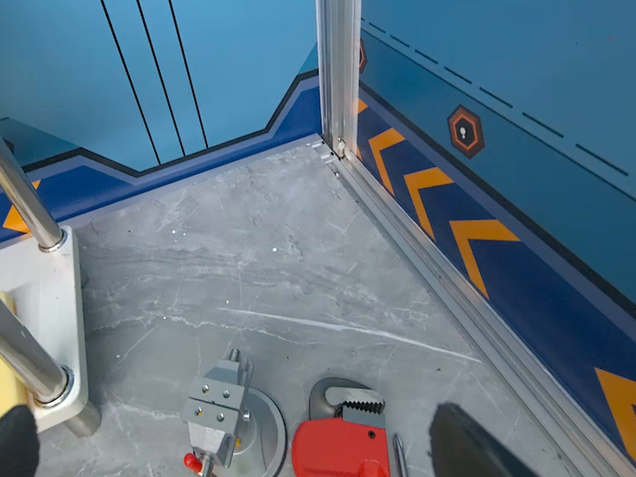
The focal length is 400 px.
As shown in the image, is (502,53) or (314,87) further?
(314,87)

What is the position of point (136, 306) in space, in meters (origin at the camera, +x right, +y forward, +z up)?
(-0.193, 0.405, -0.068)

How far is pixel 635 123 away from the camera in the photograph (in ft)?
0.903

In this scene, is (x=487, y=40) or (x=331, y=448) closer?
(x=331, y=448)

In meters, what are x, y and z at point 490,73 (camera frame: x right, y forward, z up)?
(0.136, 0.353, 0.127)

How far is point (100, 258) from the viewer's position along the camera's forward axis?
449 mm

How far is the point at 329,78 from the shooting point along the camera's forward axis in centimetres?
54.6

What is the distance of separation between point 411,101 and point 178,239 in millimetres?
304

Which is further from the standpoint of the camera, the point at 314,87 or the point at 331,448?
the point at 314,87

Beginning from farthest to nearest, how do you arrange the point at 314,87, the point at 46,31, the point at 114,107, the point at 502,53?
the point at 314,87 > the point at 114,107 > the point at 46,31 > the point at 502,53

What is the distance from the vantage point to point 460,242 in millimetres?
466

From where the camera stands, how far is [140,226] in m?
0.480

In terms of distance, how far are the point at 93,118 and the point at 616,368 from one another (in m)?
0.552

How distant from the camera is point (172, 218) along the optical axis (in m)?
0.488

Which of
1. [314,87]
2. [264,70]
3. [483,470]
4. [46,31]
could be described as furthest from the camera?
[314,87]

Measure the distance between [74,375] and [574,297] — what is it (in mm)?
390

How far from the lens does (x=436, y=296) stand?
41.3 cm

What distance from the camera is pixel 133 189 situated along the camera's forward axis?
1.768 feet

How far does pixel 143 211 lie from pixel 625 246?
46.7 cm

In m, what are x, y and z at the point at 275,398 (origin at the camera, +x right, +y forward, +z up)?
(-0.038, 0.347, -0.124)

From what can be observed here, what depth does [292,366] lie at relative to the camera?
0.366 meters

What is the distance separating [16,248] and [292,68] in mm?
401

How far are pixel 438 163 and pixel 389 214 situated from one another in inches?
3.46
